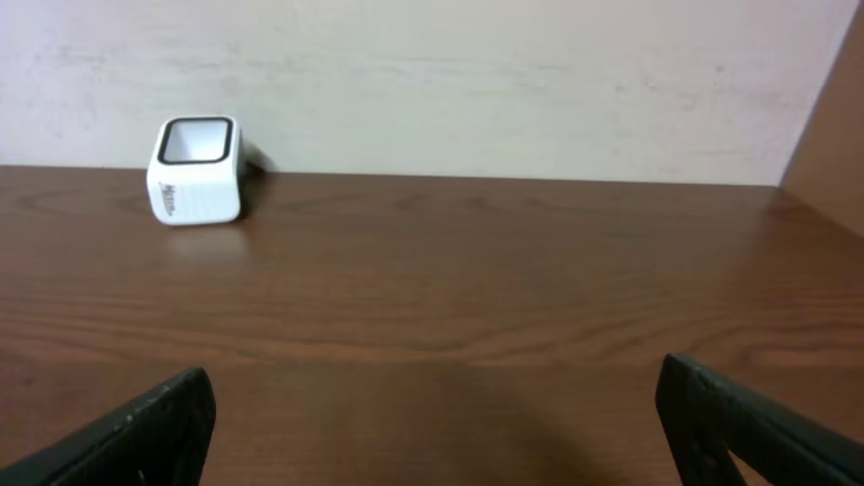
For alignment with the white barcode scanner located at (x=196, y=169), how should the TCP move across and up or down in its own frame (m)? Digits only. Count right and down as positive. -0.24, 0.05
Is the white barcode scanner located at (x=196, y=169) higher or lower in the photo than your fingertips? higher
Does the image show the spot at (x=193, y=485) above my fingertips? no
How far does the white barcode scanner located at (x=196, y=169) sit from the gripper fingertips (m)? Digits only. 0.44
